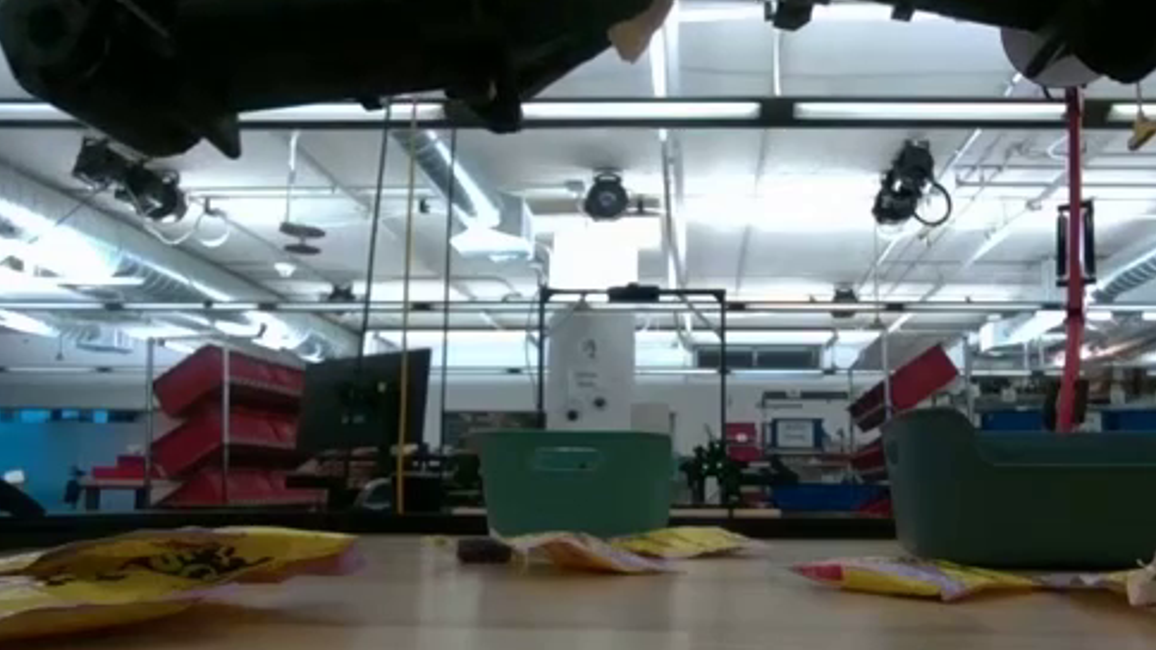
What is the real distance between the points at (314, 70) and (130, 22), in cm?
7.9
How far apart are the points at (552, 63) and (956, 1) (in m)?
0.194
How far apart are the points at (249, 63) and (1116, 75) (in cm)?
40.7
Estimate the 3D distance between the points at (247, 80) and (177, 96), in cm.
2.9
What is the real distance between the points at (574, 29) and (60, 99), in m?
0.226
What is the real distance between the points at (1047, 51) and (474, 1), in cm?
24.9
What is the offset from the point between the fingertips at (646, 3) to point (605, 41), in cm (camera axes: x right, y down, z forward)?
-2.1, 1.4, 0.9
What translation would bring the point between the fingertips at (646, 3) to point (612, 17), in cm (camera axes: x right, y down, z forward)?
-1.5, 1.6, -1.8
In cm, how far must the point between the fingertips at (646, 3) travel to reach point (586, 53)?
3.7
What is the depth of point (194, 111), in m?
0.337
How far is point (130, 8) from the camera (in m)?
0.345
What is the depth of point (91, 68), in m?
0.340
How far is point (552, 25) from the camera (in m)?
0.349
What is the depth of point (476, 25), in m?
0.300
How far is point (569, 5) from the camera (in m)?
0.353
